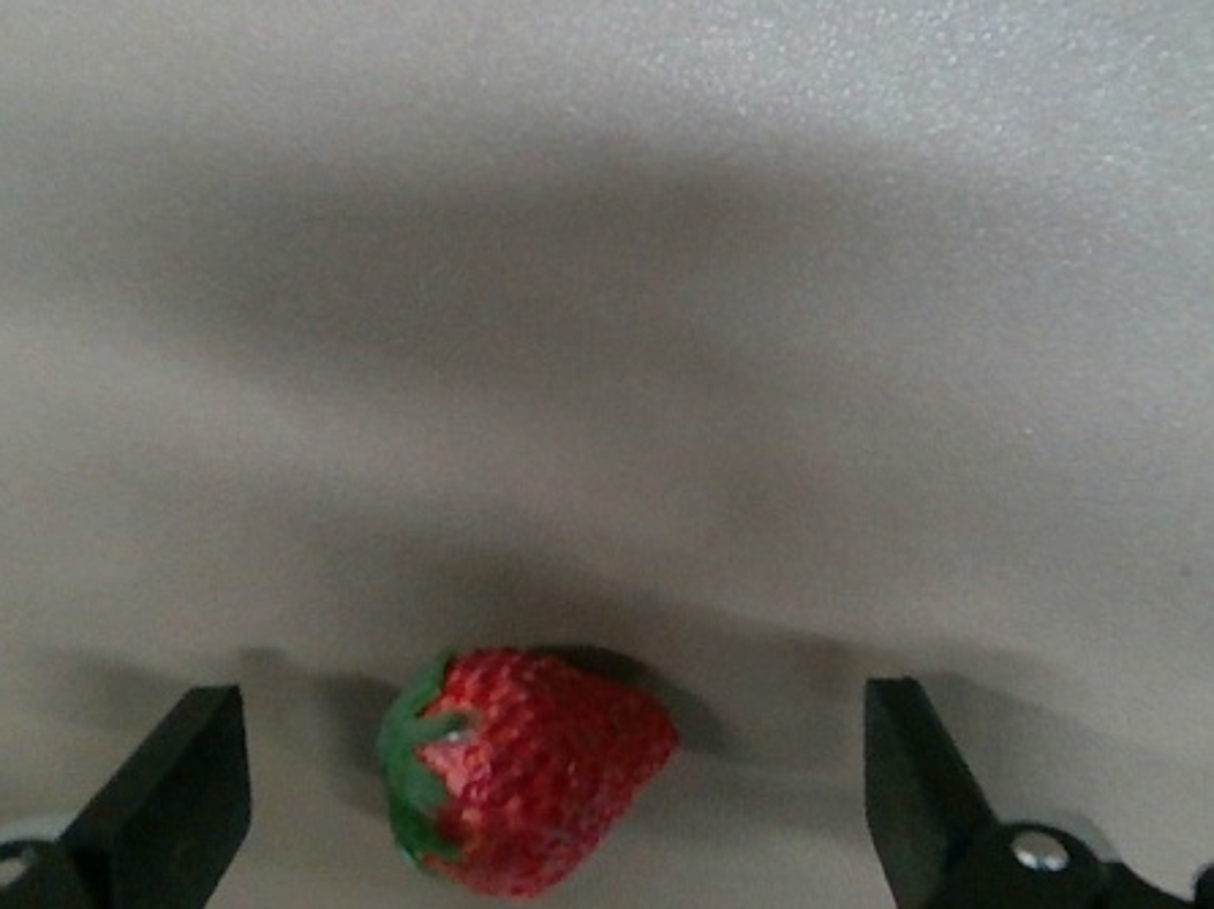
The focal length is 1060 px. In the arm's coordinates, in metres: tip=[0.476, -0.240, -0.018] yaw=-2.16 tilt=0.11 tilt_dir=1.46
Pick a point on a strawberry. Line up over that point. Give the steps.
Strawberry: pixel (515, 755)
Spot straight below the gripper: (557, 706)
Gap right in the picture: about -0.001 m
Gap up in the picture: about 0.008 m (measured parallel to the ground, though from here the point appears below the landing spot)
Picture right, in the arm's axes = (cos(yaw), sin(yaw)) = (cos(-2.16), sin(-2.16)) = (-0.556, -0.831)
Picture up, in the arm's axes = (-sin(yaw), cos(yaw)) = (0.831, -0.556)
Move = gap right * picture right + gap up * picture up = -0.001 * (-0.556, -0.831) + 0.008 * (0.831, -0.556) = (0.007, -0.004) m
Goal = tip + move = (0.476, -0.240) + (0.007, -0.004) = (0.483, -0.244) m
Distance to move = sqrt(0.007^2 + (-0.004)^2) = 0.008 m
Lined up to begin with (within 0.02 m)? 0.008 < 0.02, so yes
